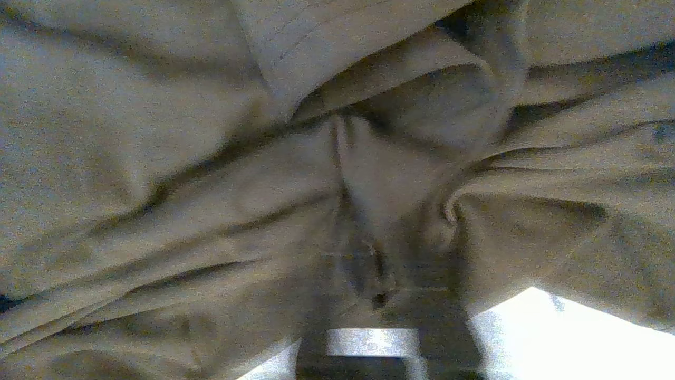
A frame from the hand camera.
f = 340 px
Operator: How far does the camera sit from point [247, 348]? Tell me briefly.
Robot: Roughly 16.1 cm.
Operator: Does point [199, 329] or point [115, 74] sit farther from the camera? Tell me briefly.
Robot: Point [199, 329], I'd say.
Operator: Let me know the depth of point [211, 330]. Answer in a sentence.
Robot: It's 16.0 cm away.
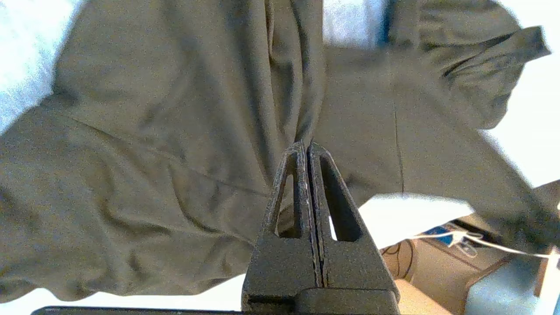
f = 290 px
Operator: How far does the camera sit from point [295, 124]? Tell me briefly.
Robot: Roughly 23.8 cm.
Operator: Does the garment at [175, 131] or point [375, 157] sit farther from the camera? Tell me briefly.
Robot: Point [375, 157], I'd say.
Operator: Let me know the depth of point [264, 134]. Answer in a sentence.
Robot: It's 22.5 cm away.
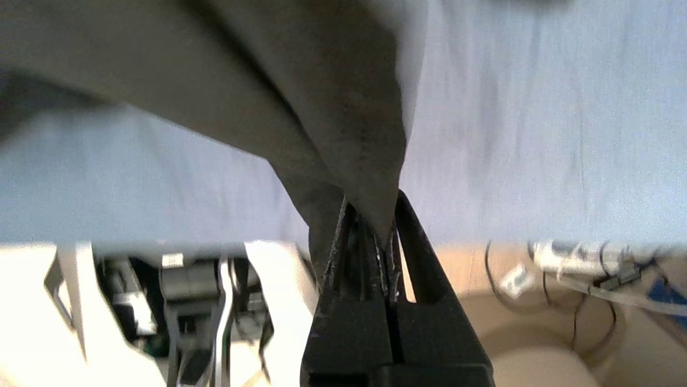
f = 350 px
Operator: How far does the camera sit from point [551, 306]? Tell me briefly.
Robot: Roughly 90.1 cm.
Operator: Does point [500, 306] or point [230, 131] sit farther from the camera? Tell me briefly.
Robot: Point [500, 306], I'd say.
Operator: Let me know the depth of point [665, 363]. Answer in a sentence.
Robot: It's 79.0 cm away.
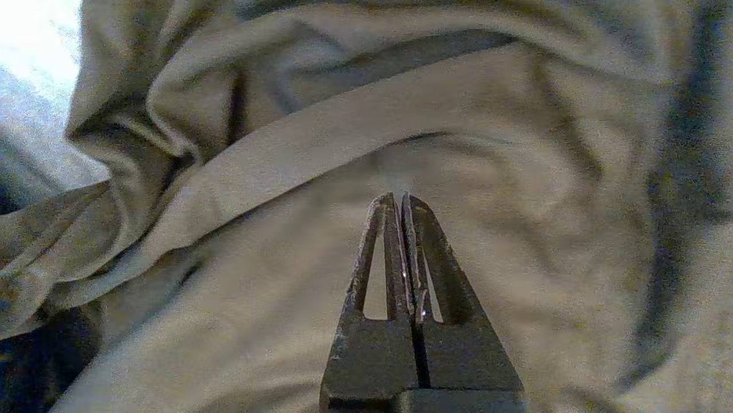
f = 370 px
Operator: How far does the camera sit from the garment at [286, 143]? Tell me briefly.
Robot: Roughly 13.7 cm.
Operator: Let me know the depth of point [162, 25]. Answer in a sentence.
Robot: It's 13.5 cm away.
